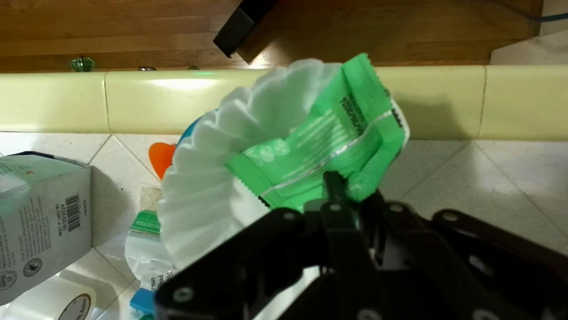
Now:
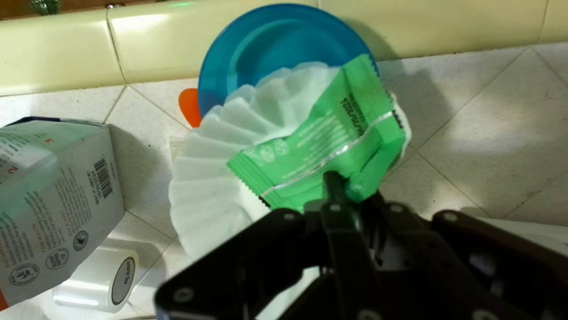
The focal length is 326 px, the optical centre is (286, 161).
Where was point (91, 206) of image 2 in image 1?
[52, 237]
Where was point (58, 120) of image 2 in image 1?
[52, 157]
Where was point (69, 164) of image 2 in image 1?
[40, 195]
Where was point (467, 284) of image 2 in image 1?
on the gripper
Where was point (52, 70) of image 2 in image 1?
[55, 115]
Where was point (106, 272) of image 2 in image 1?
[56, 304]
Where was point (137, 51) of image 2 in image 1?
[123, 107]
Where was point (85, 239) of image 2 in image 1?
[38, 267]
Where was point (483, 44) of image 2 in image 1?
[426, 134]
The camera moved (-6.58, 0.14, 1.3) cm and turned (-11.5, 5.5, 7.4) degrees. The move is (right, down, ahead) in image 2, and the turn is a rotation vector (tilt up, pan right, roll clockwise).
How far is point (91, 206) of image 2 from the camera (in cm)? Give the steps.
Match in image 1: (52, 237)
Lens distortion: small
With the camera's turn undone = (52, 237) rotated by (11.5, -5.5, -7.4) degrees = (19, 206)
Disparity in x = 19 - 91 = -72 px
Pixels from centre = 19 - 286 = -267 px
Depth = (focal length × move right - pixels from centre × move ahead) / disparity = (326 × (-6.58) - (-267) × 1.3) / (-72) = (-2145.08 - (-347.1)) / (-72) = -1797.98 / (-72) = 25.0 cm
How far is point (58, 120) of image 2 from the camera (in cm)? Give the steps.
Match in image 1: (52, 157)
Lens distortion: small
With the camera's turn undone = (52, 157) rotated by (11.5, -5.5, -7.4) degrees = (-6, 123)
Disparity in x = -6 - 58 = -64 px
Pixels from centre = -6 - 286 = -292 px
Depth = (focal length × move right - pixels from centre × move ahead) / disparity = (326 × (-6.58) - (-292) × 1.3) / (-64) = (-2145.08 - (-379.6)) / (-64) = -1765.48 / (-64) = 27.6 cm
